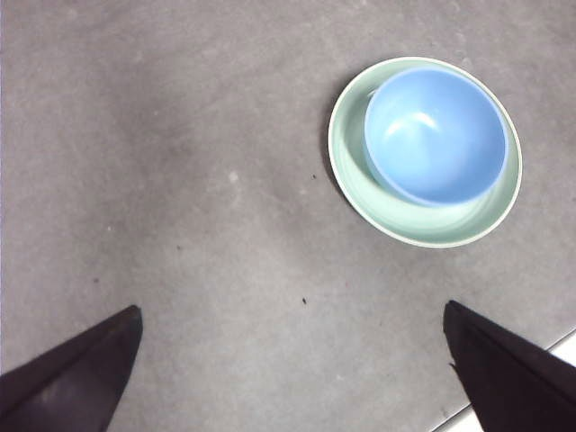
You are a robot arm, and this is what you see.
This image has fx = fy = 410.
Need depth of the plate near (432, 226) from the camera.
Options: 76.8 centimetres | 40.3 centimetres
40.3 centimetres
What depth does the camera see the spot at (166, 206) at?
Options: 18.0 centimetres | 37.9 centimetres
37.9 centimetres
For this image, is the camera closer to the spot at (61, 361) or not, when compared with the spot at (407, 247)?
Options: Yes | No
Yes
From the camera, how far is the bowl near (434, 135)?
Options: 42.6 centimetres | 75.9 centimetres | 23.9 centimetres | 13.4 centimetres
42.6 centimetres
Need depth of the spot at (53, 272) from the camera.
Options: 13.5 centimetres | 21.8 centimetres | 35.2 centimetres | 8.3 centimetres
35.2 centimetres
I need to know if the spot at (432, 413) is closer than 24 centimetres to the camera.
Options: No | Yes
No
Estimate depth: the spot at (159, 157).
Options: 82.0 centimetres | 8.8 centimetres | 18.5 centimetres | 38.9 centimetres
38.9 centimetres
